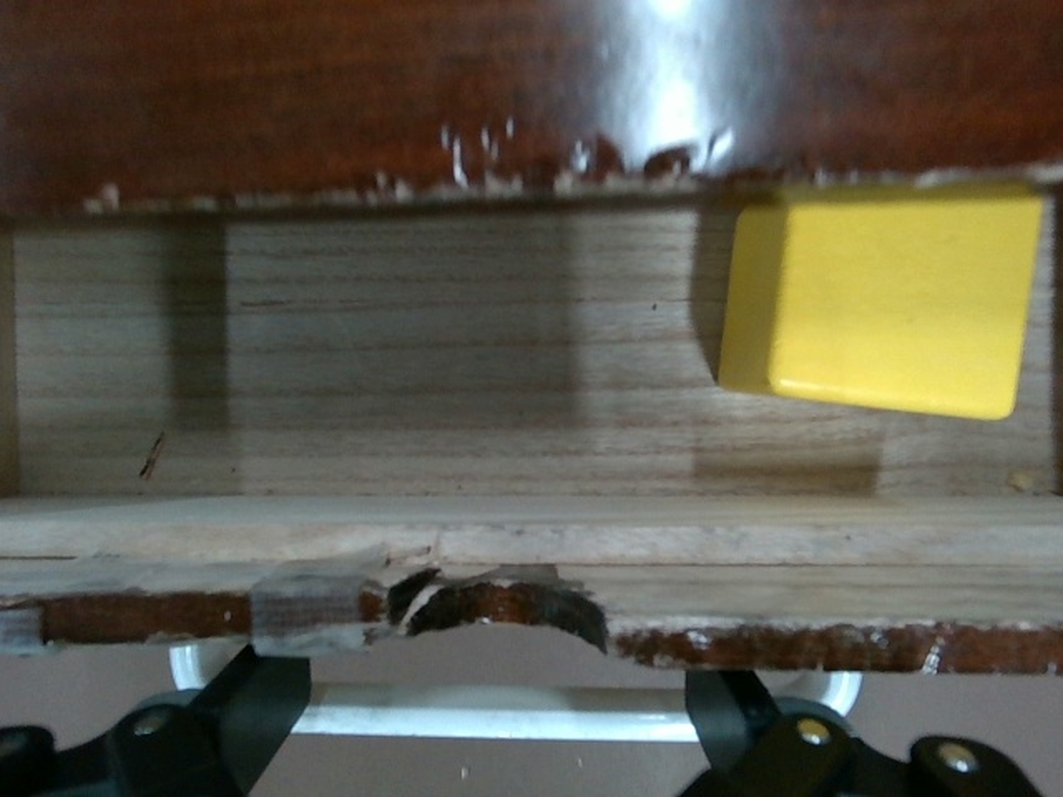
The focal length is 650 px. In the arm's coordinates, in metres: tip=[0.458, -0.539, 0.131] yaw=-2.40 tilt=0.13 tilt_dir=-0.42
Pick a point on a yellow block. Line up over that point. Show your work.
Yellow block: pixel (876, 298)
Spot straight below the gripper: (504, 623)
Error right in the picture ≈ 0.090 m
Error up in the picture ≈ 0.083 m
Picture right, in the arm's axes = (cos(yaw), sin(yaw)) = (cos(-2.40), sin(-2.40)) = (-0.737, -0.675)
Picture up, in the arm's axes = (-sin(yaw), cos(yaw)) = (0.675, -0.737)
Move = error right × picture right + error up × picture up = 0.090 × (-0.737, -0.675) + 0.083 × (0.675, -0.737) = (-0.010, -0.122) m
Target = tip + move = (0.458, -0.539) + (-0.010, -0.122) = (0.448, -0.661) m
Distance to move = √((-0.010)² + (-0.122)²) = 0.122 m
Lined up to begin with (within 0.02 m)? 0.122 ≥ 0.02, so no
